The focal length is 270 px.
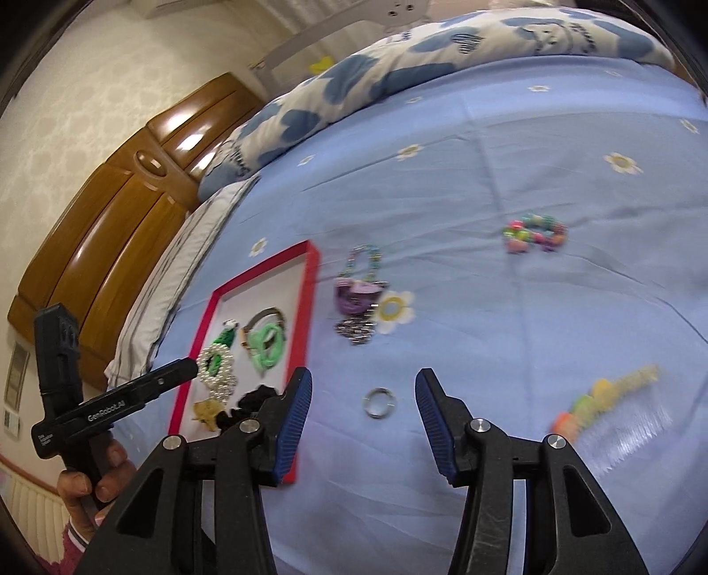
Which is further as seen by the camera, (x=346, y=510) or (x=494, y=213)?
(x=494, y=213)

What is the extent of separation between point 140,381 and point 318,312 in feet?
0.640

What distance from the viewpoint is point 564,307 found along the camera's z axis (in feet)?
0.524

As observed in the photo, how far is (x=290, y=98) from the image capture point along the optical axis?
76.0cm

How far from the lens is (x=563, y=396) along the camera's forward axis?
0.129 metres

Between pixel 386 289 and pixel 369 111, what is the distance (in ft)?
2.207

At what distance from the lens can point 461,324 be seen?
20.2cm

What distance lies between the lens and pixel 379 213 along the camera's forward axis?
13.44 inches

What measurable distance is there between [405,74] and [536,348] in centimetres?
79.8

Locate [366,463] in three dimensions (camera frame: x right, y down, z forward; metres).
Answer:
(0.005, 0.113, 0.171)

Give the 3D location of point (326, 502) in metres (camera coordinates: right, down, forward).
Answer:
(-0.025, 0.146, 0.163)

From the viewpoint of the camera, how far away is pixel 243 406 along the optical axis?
0.783 ft

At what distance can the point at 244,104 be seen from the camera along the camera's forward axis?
1.205 m

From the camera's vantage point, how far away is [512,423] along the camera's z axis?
0.456 feet

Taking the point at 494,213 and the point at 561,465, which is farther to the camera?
the point at 494,213

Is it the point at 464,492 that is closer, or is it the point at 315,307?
the point at 464,492

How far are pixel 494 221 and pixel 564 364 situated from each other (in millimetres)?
157
